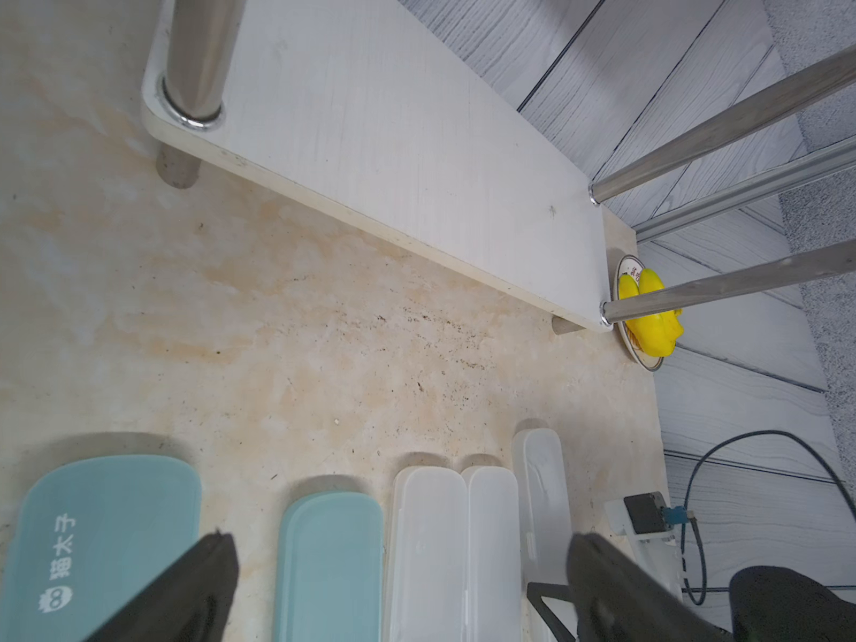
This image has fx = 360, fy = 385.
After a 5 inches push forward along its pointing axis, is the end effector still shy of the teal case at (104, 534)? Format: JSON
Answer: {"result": false}
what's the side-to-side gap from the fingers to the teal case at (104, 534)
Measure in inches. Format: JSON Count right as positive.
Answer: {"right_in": -5.5}
